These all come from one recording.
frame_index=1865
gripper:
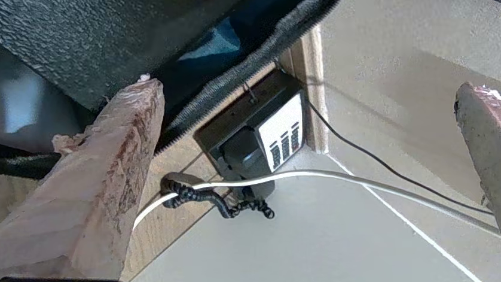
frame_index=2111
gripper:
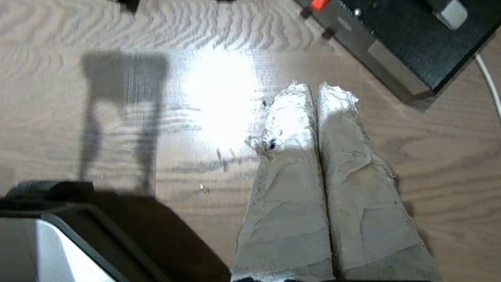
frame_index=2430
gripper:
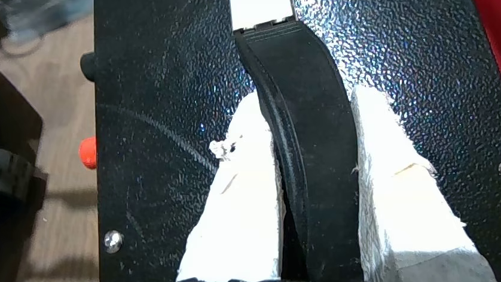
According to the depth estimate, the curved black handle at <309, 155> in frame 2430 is 106 millimeters from the camera.
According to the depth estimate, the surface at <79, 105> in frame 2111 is 628 millimeters from the camera.
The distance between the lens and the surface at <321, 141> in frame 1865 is 671 millimeters.
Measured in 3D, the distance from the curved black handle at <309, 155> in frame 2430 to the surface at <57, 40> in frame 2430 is 642 millimeters.
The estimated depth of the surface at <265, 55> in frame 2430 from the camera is 123 millimeters.
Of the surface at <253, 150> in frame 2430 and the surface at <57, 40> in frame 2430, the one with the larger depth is the surface at <57, 40> in frame 2430.
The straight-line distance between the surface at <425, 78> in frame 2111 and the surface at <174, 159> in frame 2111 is 382 millimeters.
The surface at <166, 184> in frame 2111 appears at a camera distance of 615 millimeters.
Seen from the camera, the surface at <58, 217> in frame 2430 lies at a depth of 564 millimeters.
